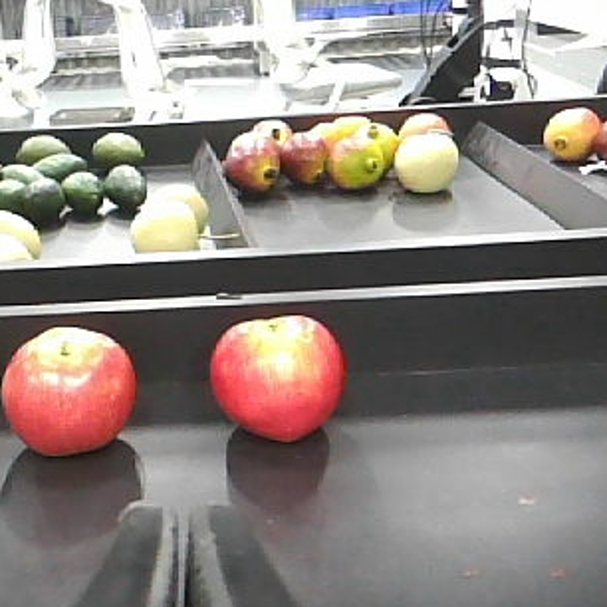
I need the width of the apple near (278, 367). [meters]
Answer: 0.097m.
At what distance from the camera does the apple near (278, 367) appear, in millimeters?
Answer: 690mm.
